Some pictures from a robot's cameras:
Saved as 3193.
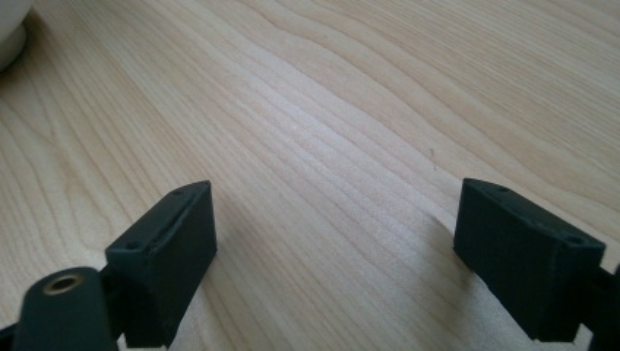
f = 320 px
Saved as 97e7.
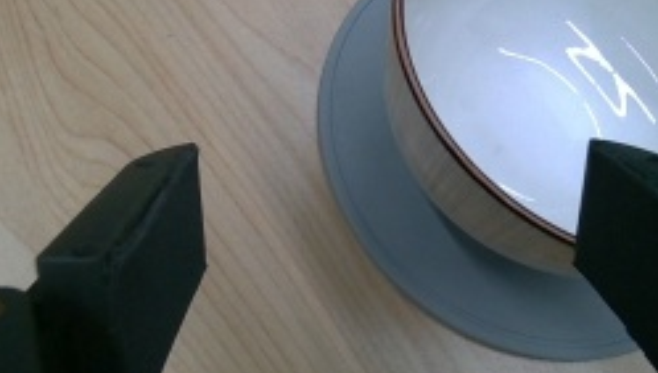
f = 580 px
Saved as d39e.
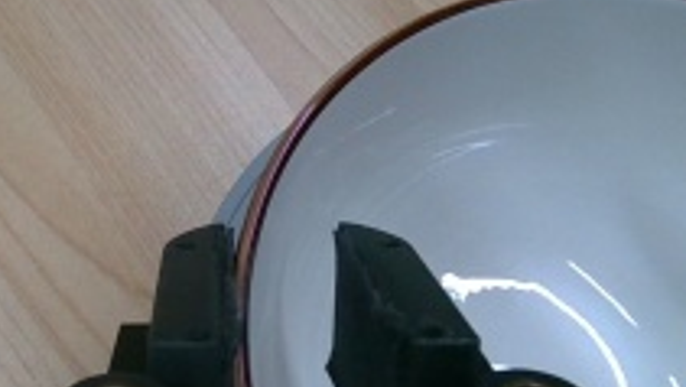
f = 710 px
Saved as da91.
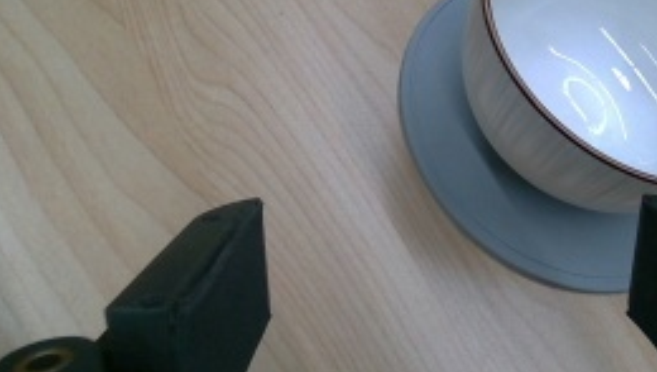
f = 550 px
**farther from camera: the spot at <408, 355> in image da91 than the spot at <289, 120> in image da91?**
No.

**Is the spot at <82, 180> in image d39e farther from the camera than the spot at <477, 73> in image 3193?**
Yes.

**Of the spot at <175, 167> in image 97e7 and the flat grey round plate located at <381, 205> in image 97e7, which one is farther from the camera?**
flat grey round plate located at <381, 205> in image 97e7

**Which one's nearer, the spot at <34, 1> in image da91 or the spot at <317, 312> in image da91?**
spot at <317, 312> in image da91

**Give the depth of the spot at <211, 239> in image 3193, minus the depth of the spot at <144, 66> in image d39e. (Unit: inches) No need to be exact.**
-3

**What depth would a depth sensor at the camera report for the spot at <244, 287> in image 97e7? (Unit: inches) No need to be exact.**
7

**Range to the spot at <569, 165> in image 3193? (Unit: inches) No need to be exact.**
5

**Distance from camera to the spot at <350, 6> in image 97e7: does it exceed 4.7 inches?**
Yes.

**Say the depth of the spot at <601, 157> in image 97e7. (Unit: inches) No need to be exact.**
4

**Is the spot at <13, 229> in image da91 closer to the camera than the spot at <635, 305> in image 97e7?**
No.

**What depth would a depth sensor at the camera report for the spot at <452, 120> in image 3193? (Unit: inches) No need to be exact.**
5

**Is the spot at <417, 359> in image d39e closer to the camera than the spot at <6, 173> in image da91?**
Yes.

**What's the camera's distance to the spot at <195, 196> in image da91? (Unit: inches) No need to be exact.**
8

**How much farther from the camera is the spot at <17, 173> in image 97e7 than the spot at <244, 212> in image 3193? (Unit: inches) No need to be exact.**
3

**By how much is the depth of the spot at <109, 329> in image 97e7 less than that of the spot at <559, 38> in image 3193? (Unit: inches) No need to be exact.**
3

